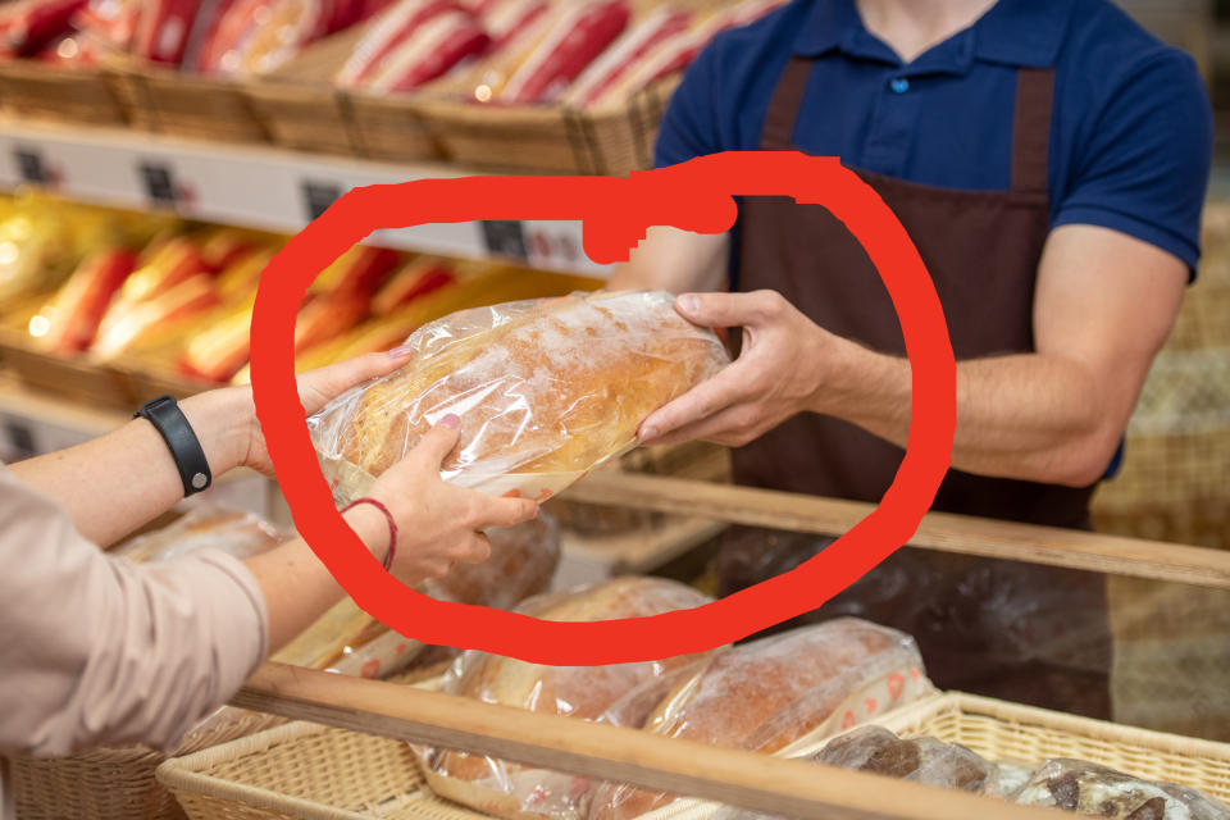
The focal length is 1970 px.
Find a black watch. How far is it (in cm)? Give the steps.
Location: (178, 442)
Edges: (155, 399), (205, 488)
Size in pixels = √((205 − 155)² + (488 − 399)²) = 102 px
Real size ≈ 7.3 cm
Distance from the camera = focal length × real size ÷ size in pixels = 1970 × 7.3 ÷ 102 = 141.0 cm
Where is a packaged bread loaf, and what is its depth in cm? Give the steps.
Location: (519, 391)
Edges: (315, 445), (715, 341)
Size in pixels = √((715 − 315)² + (445 − 341)²) = 413 px
Real size ≈ 28.7 cm
Distance from the camera = focal length × real size ÷ size in pixels = 1970 × 28.7 ÷ 413 = 136.9 cm
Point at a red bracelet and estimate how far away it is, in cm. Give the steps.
Location: (390, 527)
Edges: (364, 496), (392, 565)
Size in pixels = √((392 − 364)² + (565 − 496)²) = 74 px
Real size ≈ 4.7 cm
Distance from the camera = focal length × real size ÷ size in pixels = 1970 × 4.7 ÷ 74 = 125.1 cm
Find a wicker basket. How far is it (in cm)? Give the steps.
Location: (551, 135)
Edges: (433, 132), (656, 132)
Size in pixels = 656 − 433 = 223 px
Real size ≈ 23.7 cm
Distance from the camera = focal length × real size ÷ size in pixels = 1970 × 23.7 ÷ 223 = 209.4 cm
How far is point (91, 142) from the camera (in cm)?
261.3
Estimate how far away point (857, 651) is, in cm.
148.7
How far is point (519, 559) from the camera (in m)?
1.657
